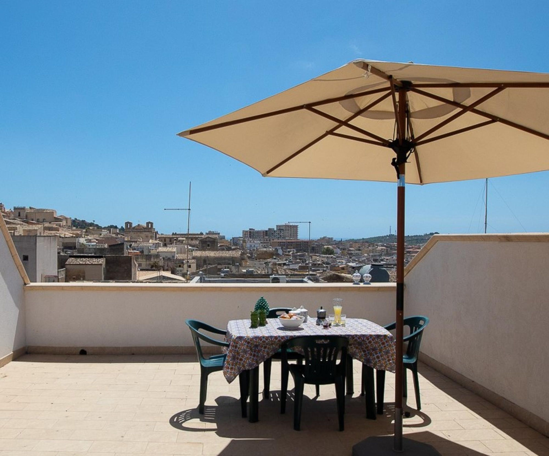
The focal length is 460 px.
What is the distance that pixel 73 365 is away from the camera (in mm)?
5359

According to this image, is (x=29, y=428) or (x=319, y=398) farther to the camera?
(x=319, y=398)

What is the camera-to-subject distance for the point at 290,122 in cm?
337

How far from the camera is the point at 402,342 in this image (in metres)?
2.86

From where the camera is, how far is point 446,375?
5059 millimetres

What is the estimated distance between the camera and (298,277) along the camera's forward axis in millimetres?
15109

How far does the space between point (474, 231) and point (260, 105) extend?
3353 mm

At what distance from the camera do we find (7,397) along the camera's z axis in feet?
13.9

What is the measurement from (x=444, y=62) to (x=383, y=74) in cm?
31

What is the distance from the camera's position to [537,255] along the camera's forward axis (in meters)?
3.65

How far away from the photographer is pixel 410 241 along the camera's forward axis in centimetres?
727

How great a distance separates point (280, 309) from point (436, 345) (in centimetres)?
192

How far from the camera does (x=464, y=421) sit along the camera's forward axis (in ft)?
12.4

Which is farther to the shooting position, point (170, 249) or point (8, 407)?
point (170, 249)

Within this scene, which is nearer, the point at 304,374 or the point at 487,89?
the point at 487,89

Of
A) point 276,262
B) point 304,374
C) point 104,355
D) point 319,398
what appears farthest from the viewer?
point 276,262

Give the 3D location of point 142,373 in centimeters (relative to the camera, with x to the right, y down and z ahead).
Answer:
(-143, 159, 505)

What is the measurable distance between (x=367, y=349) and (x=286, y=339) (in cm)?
68

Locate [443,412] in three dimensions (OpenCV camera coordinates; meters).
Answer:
(1.44, 1.58, 3.98)

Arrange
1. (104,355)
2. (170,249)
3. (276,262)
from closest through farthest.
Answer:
(104,355)
(276,262)
(170,249)

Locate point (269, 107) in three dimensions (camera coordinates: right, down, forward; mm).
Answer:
(-32, -765, 2941)

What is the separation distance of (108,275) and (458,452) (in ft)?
71.1

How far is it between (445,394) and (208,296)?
118 inches
